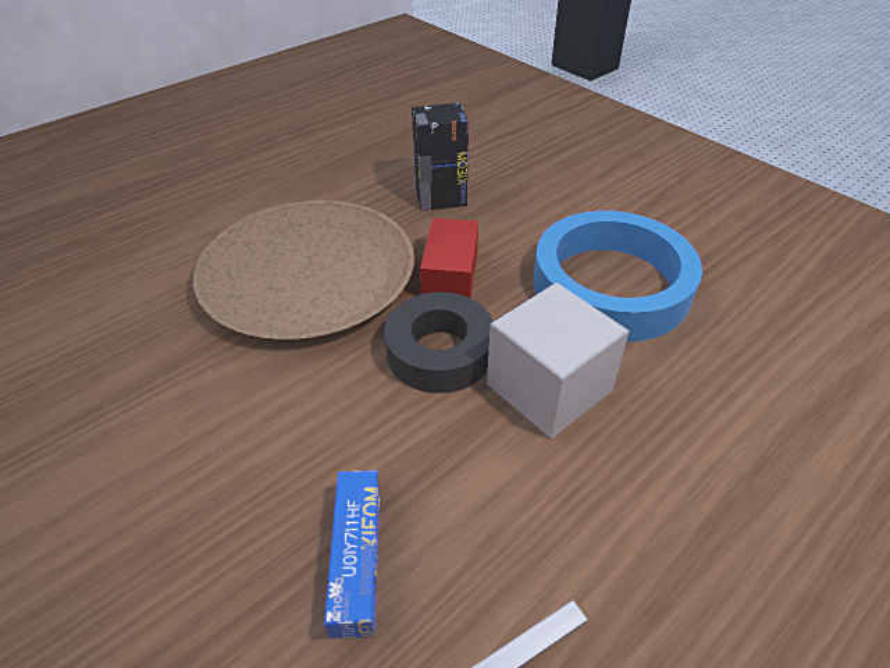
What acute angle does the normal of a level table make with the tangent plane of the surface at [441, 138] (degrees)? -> Approximately 0 deg
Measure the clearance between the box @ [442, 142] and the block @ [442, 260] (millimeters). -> Approximately 46 millimetres
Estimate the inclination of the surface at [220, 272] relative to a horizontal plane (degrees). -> Approximately 32 deg
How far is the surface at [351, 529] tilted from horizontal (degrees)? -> Approximately 0 deg
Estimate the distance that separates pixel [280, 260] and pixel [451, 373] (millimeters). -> Approximately 162 millimetres
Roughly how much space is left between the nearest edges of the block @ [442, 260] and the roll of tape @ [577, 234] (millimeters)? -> Approximately 39 millimetres
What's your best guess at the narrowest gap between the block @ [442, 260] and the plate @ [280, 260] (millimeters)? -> Approximately 7 millimetres
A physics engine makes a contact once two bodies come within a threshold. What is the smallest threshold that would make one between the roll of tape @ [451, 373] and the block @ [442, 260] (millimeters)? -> Approximately 12 millimetres
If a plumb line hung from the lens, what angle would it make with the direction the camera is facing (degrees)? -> Approximately 45 deg
